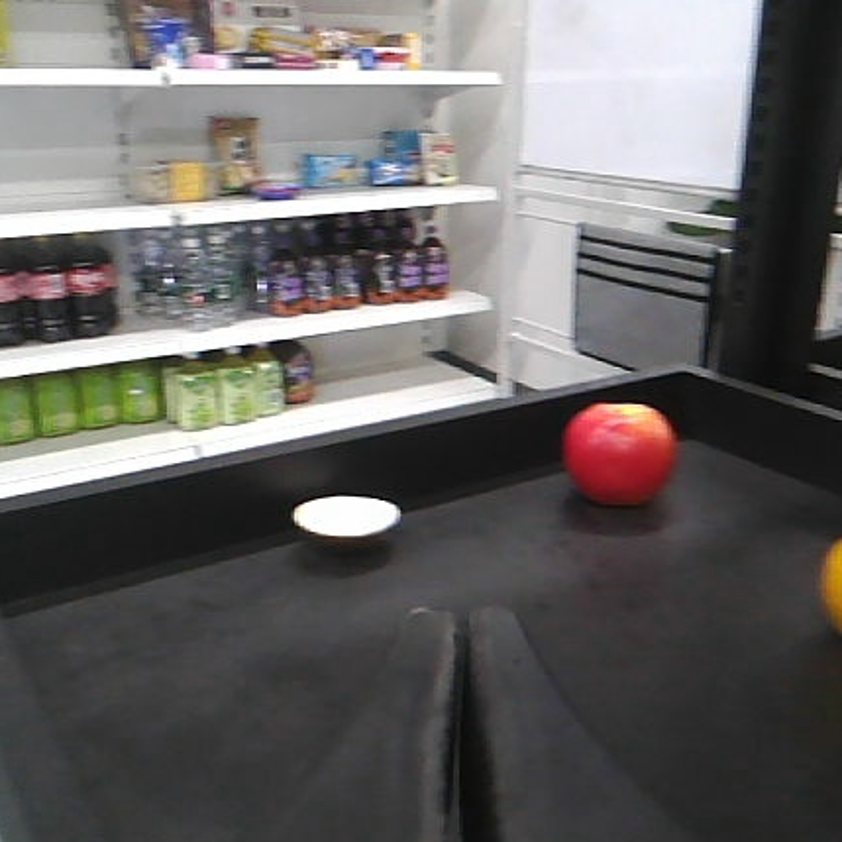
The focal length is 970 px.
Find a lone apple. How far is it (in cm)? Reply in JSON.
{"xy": [619, 452], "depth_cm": 82.7}
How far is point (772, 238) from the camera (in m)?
0.960
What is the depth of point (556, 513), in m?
0.849
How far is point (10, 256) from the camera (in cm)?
222.8
